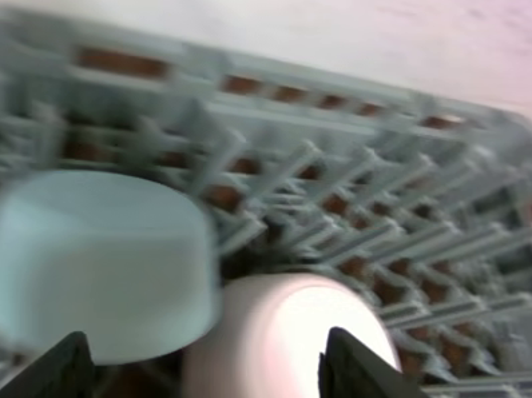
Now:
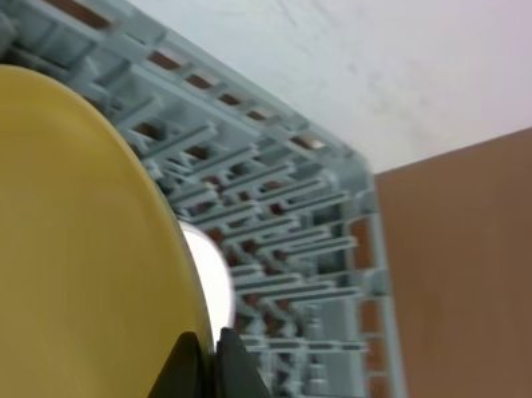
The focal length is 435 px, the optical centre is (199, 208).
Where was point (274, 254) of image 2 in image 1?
[434, 267]
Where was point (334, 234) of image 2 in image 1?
[510, 225]
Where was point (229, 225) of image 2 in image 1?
[368, 249]
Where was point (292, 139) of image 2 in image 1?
[420, 123]
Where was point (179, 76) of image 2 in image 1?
[258, 97]
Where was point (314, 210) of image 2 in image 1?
[474, 200]
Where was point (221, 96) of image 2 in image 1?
[317, 101]
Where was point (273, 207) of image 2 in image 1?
[419, 211]
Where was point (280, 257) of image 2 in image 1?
[442, 268]
